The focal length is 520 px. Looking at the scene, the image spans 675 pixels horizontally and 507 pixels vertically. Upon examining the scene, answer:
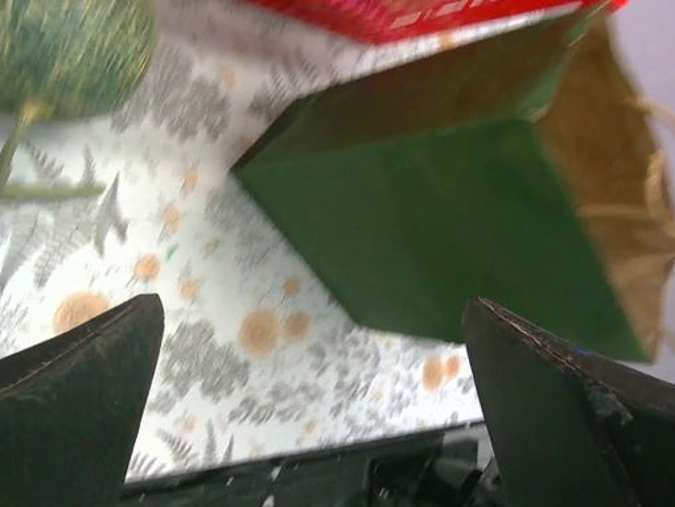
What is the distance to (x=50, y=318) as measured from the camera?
0.333 m

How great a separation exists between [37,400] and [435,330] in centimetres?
37.9

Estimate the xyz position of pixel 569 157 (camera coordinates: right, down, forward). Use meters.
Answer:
(0.167, -0.069, 0.376)

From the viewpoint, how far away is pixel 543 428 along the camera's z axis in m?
0.101

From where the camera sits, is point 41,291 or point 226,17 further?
point 226,17

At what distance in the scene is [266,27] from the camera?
17.84 inches

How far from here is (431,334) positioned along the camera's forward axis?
444mm

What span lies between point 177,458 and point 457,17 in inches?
16.86

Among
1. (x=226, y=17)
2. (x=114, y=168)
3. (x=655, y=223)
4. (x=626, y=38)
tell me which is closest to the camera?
(x=655, y=223)

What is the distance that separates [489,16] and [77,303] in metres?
0.395

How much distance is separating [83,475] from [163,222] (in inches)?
12.11

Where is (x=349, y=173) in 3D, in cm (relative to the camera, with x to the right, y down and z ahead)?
(0.8, -5.2, 33.5)

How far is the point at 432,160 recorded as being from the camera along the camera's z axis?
29.0 centimetres

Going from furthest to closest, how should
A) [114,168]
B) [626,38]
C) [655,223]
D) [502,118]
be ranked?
[626,38] > [114,168] > [655,223] > [502,118]

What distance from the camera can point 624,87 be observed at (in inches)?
12.56

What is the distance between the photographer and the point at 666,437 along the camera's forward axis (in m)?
0.066

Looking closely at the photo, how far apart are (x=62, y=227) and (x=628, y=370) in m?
0.342

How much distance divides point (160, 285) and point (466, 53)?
266 mm

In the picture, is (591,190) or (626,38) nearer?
(591,190)

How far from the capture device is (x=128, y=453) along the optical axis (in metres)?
0.123

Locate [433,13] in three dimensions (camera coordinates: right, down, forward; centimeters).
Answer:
(8.1, -20.2, 43.5)

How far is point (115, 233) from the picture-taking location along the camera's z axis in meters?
0.363

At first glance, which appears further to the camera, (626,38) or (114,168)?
(626,38)
